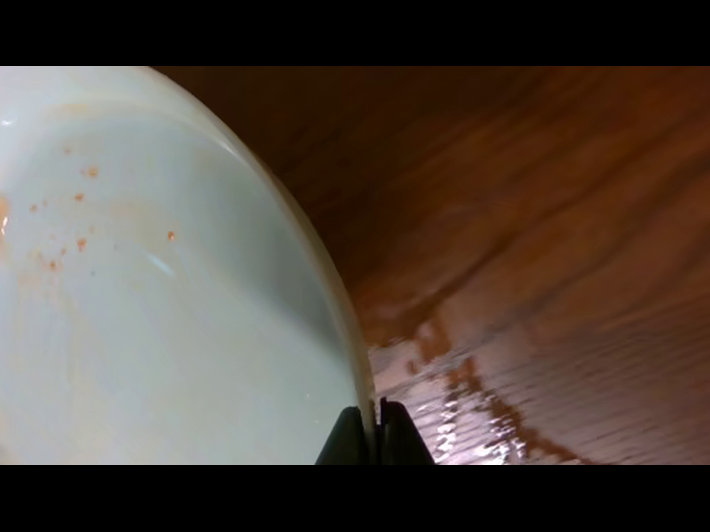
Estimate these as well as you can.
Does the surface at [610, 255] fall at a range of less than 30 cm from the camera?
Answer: yes
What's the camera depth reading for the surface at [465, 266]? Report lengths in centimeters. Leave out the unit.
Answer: 17.7
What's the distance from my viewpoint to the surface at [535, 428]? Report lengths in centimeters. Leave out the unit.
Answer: 18.2
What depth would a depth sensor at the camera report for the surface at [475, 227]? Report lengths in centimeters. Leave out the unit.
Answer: 17.2
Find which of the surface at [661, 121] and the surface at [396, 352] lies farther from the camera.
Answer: surface at [396, 352]
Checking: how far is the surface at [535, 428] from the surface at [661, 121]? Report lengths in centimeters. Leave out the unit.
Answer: 11.8
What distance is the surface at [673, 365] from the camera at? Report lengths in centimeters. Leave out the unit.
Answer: 16.4
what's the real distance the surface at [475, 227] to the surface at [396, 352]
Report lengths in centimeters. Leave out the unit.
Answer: 6.0
